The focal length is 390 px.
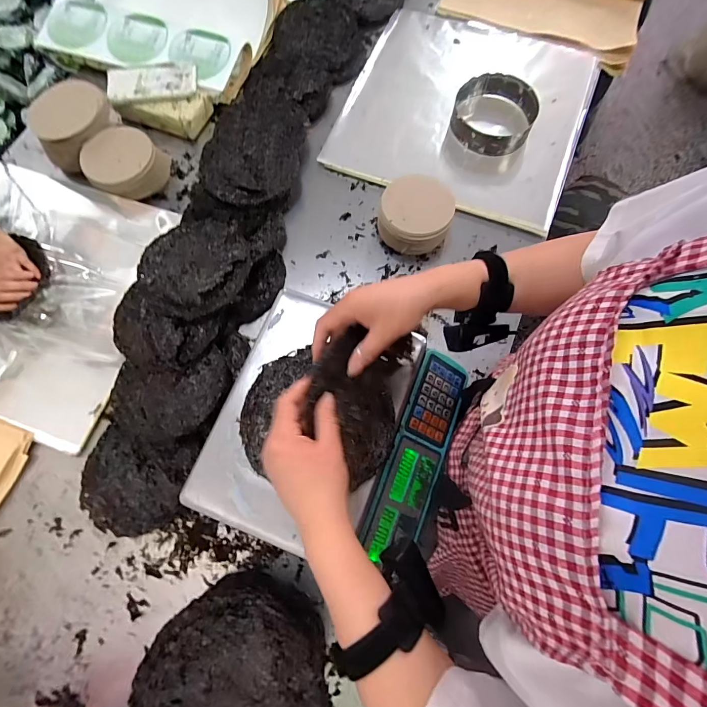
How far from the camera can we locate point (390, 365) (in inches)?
16.98

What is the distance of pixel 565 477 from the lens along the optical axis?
0.217 meters

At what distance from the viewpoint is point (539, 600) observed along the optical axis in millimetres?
213

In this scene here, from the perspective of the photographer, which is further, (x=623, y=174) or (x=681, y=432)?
(x=623, y=174)

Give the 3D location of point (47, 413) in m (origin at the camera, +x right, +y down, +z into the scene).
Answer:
(-0.522, 0.103, 0.666)

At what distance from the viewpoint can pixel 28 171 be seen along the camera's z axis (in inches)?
32.55

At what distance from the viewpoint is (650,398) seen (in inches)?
8.24

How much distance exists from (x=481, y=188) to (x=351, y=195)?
276mm

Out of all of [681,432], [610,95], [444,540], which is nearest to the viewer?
[681,432]

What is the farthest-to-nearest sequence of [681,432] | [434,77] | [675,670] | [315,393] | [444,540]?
[434,77] → [444,540] → [315,393] → [681,432] → [675,670]

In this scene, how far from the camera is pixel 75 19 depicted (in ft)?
2.898

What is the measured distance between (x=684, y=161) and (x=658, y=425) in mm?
2094

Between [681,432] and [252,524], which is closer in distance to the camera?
[681,432]

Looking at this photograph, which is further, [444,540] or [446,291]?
[444,540]

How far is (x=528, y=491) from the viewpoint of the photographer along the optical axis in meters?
0.232

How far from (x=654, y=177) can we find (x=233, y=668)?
2136 mm

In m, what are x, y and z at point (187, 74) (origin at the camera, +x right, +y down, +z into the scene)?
(-0.357, -0.602, 0.838)

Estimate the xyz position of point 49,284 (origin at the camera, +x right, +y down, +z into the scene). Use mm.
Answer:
(-544, -123, 697)

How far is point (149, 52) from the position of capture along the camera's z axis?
880 millimetres

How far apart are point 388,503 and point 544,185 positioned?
0.716m

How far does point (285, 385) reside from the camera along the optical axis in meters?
0.531

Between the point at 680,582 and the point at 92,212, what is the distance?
996mm

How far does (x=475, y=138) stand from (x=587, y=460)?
79.3 centimetres
